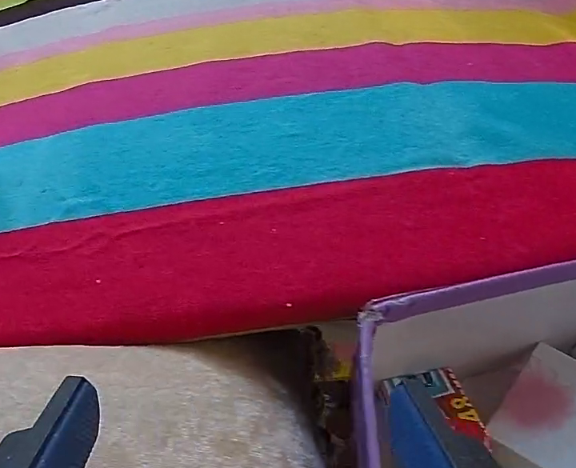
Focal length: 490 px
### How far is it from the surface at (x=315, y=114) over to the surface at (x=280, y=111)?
0.018 metres.

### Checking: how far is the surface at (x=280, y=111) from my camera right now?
0.246 metres.

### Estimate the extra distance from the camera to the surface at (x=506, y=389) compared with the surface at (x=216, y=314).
0.074 metres.

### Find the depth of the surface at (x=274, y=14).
0.307 metres.

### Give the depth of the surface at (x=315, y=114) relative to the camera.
0.244 metres.

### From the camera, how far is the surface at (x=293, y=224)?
0.203 metres.

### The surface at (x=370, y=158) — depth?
0.224 metres.

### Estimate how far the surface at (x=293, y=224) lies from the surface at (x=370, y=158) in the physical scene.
0.052 metres.

